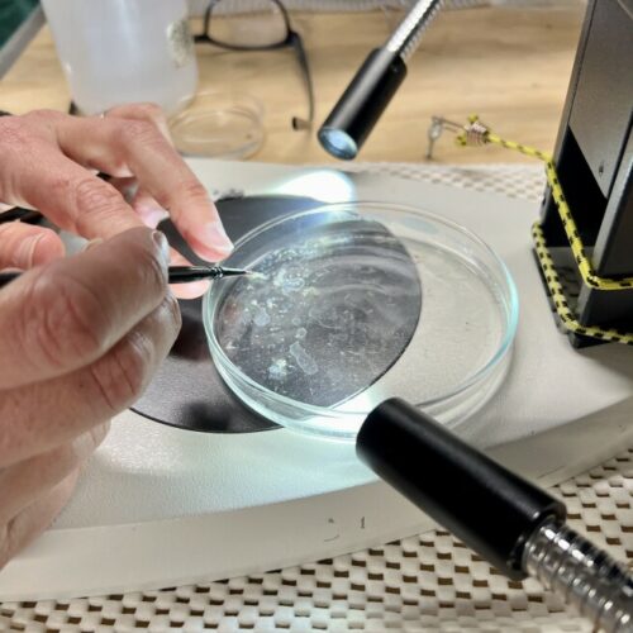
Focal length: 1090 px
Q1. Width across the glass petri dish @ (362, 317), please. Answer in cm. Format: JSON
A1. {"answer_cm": 10.4}

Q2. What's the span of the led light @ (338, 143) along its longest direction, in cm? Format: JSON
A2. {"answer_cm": 1.7}

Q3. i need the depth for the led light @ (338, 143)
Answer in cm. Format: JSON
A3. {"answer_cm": 42.5}

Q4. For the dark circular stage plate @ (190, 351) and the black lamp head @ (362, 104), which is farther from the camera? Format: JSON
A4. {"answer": "black lamp head"}

